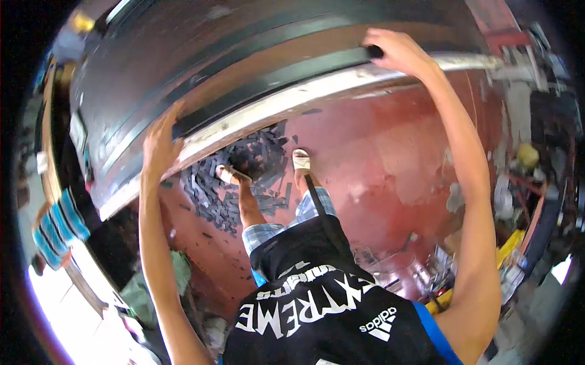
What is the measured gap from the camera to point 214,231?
1.336 meters

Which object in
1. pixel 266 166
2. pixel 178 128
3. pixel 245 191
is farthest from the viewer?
pixel 266 166

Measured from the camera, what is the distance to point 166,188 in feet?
3.855

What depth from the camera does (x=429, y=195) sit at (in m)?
1.339

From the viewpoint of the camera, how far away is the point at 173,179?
1.143 meters

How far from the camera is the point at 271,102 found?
0.344m

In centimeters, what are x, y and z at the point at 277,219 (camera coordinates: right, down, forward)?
(-17.6, 24.8, 127.8)

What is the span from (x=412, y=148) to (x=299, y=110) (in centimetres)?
87.6

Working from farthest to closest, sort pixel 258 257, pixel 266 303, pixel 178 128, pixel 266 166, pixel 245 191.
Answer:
pixel 266 166 → pixel 245 191 → pixel 258 257 → pixel 178 128 → pixel 266 303

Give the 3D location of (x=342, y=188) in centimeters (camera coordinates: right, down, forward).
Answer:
(28.2, 3.8, 130.6)

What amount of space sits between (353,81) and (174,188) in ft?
4.588

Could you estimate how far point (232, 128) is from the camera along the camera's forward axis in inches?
14.39

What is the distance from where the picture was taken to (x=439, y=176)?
130.1 cm

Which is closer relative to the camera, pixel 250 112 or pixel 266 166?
pixel 250 112

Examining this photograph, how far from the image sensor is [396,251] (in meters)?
1.501

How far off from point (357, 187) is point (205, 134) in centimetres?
112.2

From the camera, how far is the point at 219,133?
1.205 ft

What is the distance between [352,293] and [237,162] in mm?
1092

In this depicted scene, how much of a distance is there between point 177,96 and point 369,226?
1.461m

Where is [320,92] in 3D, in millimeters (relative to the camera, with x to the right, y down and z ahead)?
(35, -183, 346)

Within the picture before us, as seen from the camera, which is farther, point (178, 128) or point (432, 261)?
point (432, 261)

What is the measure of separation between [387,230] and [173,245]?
187.6cm

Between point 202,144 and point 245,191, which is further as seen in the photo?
point 245,191
